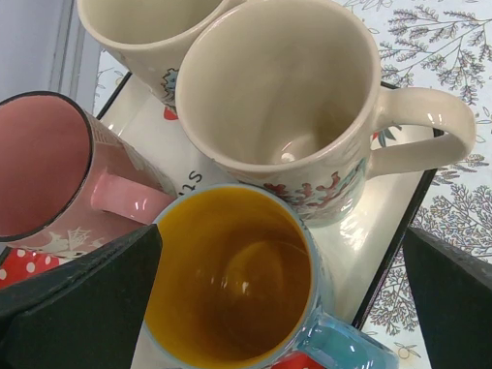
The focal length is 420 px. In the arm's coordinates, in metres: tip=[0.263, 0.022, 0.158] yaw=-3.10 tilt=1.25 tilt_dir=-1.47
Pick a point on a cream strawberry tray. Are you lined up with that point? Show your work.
Cream strawberry tray: pixel (359, 242)
Spot straight below the gripper: (322, 288)
Offset right in the image ≈ 0.027 m
Offset up in the image ≈ 0.030 m
Image right, in the arm's axes = (cos(yaw), sin(yaw)) = (cos(-3.10), sin(-3.10)) = (-0.999, -0.042)
Image up, in the arm's axes = (-sin(yaw), cos(yaw)) = (0.042, -0.999)
Move = offset right × image right + offset up × image up = 0.027 × (-0.999, -0.042) + 0.030 × (0.042, -0.999) = (-0.026, -0.031) m
Goal = tip + move = (0.263, 0.022) + (-0.026, -0.031) = (0.237, -0.009) m
Length of the move = √((-0.026)² + (-0.031)²) = 0.040 m
Lined up (within 0.02 m)? 0.040 ≥ 0.02, so no
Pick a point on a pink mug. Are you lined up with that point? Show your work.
Pink mug: pixel (46, 172)
Spot straight below the gripper: (322, 288)
Offset right in the image ≈ -0.162 m
Offset up in the image ≈ 0.064 m
Image right, in the arm's axes = (cos(yaw), sin(yaw)) = (cos(-3.10), sin(-3.10)) = (-0.999, -0.042)
Image up, in the arm's axes = (-sin(yaw), cos(yaw)) = (0.042, -0.999)
Move = offset right × image right + offset up × image up = -0.162 × (-0.999, -0.042) + 0.064 × (0.042, -0.999) = (0.165, -0.057) m
Goal = tip + move = (0.263, 0.022) + (0.165, -0.057) = (0.428, -0.035) m
Length of the move = √(0.165² + (-0.057)²) = 0.175 m
Lined up (within 0.02 m)? 0.175 ≥ 0.02, so no
